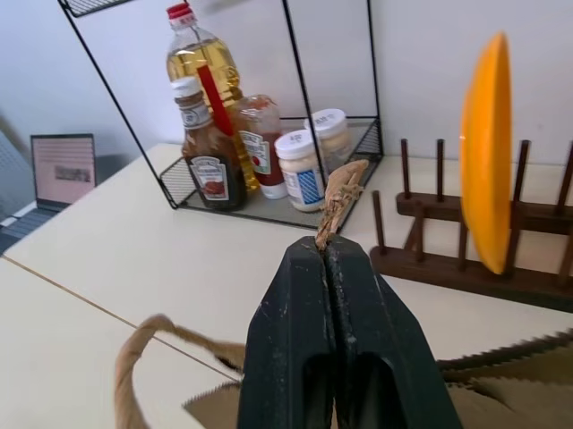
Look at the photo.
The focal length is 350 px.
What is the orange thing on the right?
It looks like an orange plate or shallow dish standing on edge in a wooden rack.
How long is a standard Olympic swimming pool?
A standard Olympic swimming pool is 50 metres long.
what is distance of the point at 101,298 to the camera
The point at 101,298 sits about 45.6 cm away.
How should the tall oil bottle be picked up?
Grip the body firmly, keep it upright
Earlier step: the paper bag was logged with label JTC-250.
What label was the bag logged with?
The bag was logged with label JTC-250.
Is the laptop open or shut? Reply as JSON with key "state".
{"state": "open"}
